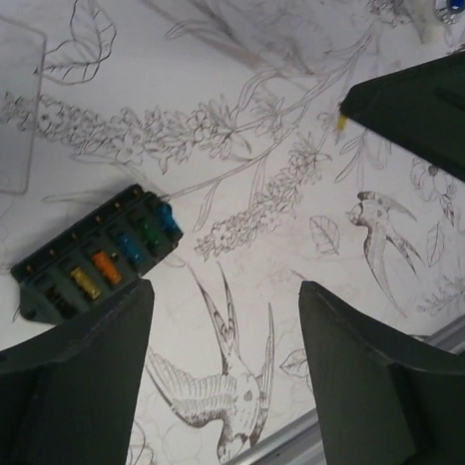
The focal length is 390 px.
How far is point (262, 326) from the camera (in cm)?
32.6
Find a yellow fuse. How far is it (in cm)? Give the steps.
Pixel: (79, 274)
Opposite edges: (72, 270), (98, 296)
Size in pixels = sqrt((98 - 72)^2 + (296 - 270)^2) = 37 px
Actual size ≈ 2.0 cm
Distance = focal length * actual size / size in pixels = 390 * 2.0 / 37 = 21.1 cm
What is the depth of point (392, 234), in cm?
42.8
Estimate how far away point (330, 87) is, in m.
0.375
